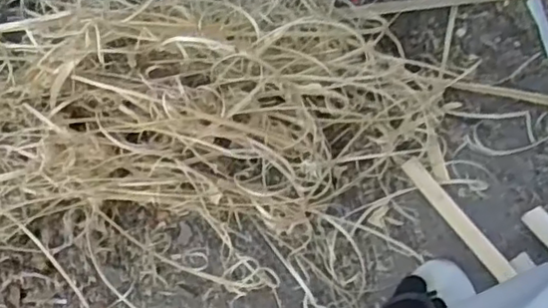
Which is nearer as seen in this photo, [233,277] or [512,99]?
[233,277]

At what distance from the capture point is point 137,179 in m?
0.732

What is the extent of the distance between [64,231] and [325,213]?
0.319m

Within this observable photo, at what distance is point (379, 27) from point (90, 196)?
1.528ft

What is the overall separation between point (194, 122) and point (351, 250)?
0.261 metres

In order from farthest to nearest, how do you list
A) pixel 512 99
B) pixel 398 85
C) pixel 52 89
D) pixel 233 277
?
pixel 512 99
pixel 398 85
pixel 233 277
pixel 52 89

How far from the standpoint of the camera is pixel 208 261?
76.1 cm

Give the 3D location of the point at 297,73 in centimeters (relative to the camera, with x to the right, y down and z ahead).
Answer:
(3.0, -10.5, 82.2)

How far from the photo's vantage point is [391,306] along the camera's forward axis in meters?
0.755

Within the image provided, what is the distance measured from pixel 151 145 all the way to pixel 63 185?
0.115 metres

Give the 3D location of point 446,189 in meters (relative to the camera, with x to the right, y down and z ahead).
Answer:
(0.233, 0.049, 0.874)

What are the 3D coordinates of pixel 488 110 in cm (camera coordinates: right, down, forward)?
(31.1, -6.4, 94.3)

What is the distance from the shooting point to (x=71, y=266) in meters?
0.720

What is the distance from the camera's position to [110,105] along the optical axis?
73.3cm

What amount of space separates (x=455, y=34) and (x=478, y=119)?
0.153m

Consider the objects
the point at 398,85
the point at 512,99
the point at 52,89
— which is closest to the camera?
the point at 52,89

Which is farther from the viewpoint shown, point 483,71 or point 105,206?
point 483,71

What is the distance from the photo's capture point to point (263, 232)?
78.0 cm

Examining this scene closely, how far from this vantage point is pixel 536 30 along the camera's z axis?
101.8cm

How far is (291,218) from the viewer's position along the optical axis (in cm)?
78.4

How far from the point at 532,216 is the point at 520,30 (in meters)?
0.350

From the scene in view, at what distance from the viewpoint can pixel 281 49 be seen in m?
0.835

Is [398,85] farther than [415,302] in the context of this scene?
Yes
